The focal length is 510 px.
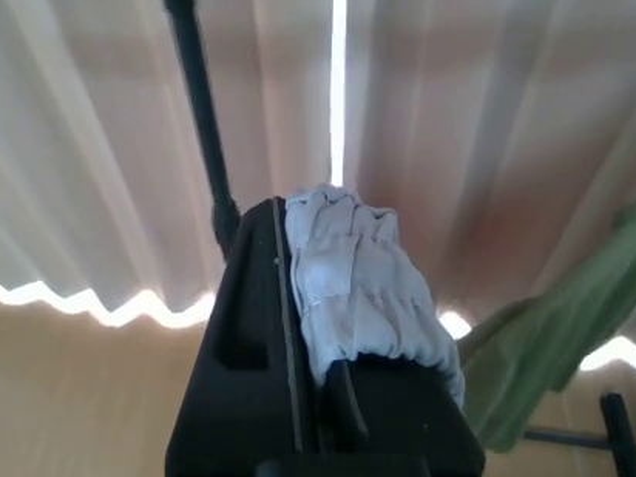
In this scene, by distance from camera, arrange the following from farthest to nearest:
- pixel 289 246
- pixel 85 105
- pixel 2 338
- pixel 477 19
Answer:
pixel 2 338 > pixel 85 105 > pixel 477 19 > pixel 289 246

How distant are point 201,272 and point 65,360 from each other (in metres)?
0.489

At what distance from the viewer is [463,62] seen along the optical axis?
68.6cm

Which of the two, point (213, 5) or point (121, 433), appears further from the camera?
point (121, 433)

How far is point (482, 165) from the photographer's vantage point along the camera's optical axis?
83.8 cm

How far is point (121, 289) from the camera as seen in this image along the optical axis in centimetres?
131.4

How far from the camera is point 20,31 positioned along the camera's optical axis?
0.711m

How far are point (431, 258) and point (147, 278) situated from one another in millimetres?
694

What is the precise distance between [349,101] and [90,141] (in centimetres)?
47.6

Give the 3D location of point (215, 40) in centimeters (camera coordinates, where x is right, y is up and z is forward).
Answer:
(-14.4, 27.4, 68.9)

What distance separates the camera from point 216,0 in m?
0.648

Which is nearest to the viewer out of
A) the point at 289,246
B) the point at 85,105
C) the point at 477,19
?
the point at 289,246

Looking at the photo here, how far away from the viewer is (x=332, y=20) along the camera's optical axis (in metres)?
0.640

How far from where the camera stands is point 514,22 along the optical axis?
0.640m

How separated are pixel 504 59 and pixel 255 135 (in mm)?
381

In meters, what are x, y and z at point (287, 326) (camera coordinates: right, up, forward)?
(-0.005, -0.014, 0.081)

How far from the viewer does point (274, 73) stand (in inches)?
29.24

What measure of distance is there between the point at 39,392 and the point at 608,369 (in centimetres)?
141.1

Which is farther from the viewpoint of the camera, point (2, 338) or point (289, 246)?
point (2, 338)

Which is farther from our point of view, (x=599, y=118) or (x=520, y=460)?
(x=520, y=460)

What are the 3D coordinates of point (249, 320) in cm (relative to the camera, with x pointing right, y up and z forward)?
(-1.2, -1.3, 8.2)

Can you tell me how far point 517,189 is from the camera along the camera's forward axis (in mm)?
892

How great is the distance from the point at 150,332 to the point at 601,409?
43.49 inches
